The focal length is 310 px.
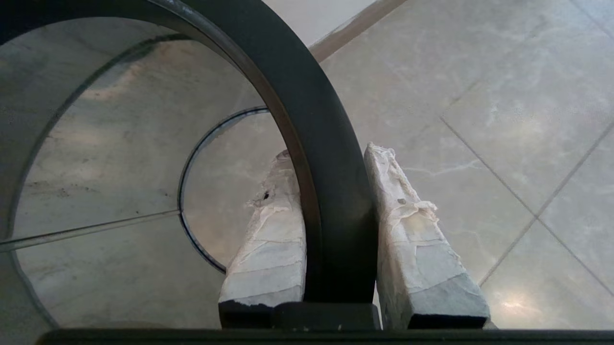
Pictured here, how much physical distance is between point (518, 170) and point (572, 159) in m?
0.166

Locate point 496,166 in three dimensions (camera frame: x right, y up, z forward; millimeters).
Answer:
(462, 21, 758)

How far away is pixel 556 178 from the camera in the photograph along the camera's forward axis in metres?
0.770

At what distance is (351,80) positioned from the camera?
0.778 meters

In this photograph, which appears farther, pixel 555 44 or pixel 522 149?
pixel 555 44

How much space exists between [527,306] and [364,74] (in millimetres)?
646

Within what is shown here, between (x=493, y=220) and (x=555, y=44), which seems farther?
(x=555, y=44)

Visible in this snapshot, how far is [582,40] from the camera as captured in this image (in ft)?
3.043

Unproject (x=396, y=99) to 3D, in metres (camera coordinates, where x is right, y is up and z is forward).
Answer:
(0.221, 0.191, 0.779)

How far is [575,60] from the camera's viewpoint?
0.899 m

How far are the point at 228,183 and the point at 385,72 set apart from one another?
48.8cm

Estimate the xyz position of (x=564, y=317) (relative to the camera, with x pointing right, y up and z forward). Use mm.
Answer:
(558, -311, 672)

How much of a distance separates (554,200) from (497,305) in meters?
0.311

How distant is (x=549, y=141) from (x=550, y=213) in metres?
0.198

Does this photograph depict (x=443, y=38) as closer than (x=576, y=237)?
No

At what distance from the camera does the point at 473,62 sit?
84.8 cm

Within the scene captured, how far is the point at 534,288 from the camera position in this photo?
680 millimetres

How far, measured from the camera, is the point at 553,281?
2.266ft

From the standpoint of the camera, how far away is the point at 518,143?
787 mm

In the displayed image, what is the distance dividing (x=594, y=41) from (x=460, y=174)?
67.1 centimetres

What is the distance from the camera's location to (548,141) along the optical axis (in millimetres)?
801
